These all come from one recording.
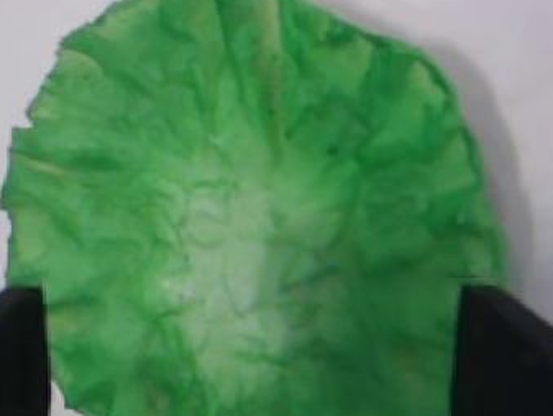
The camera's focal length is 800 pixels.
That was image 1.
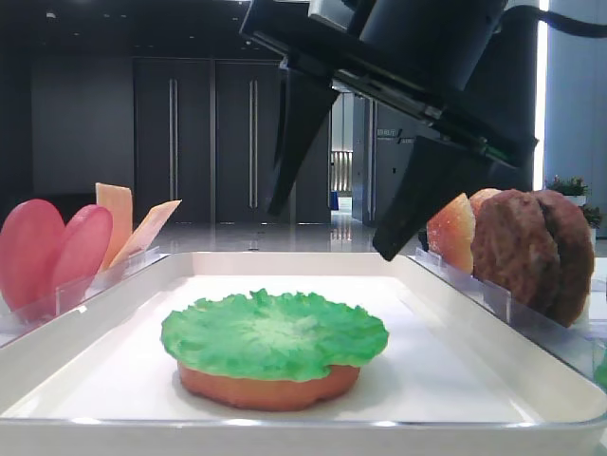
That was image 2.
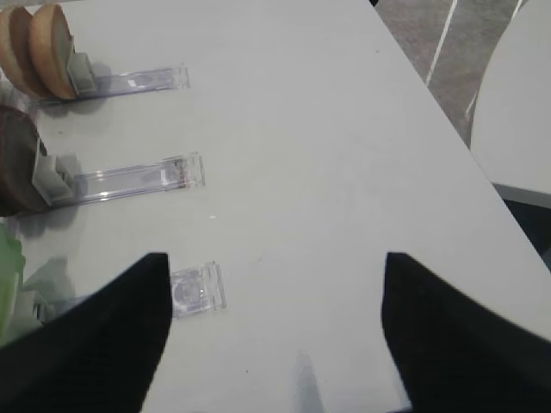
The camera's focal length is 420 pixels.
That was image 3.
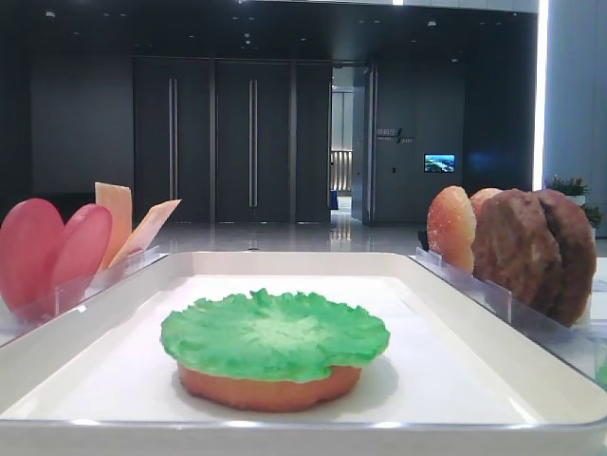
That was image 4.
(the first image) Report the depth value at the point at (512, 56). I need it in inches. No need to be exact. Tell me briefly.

Looks like 7 inches.

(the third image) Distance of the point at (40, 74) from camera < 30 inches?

yes

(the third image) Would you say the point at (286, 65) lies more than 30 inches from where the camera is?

no

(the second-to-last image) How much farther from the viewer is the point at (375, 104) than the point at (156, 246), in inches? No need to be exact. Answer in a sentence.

The gap is 4 inches.

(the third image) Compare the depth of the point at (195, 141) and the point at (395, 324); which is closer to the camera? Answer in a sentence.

Pretty sure it's the point at (395, 324).

